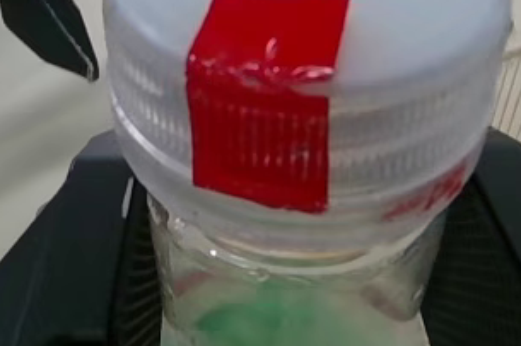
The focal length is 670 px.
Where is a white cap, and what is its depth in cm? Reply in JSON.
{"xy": [308, 48], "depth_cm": 5.4}
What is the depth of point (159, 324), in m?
0.078
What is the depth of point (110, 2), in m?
0.061
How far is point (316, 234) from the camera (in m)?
0.060
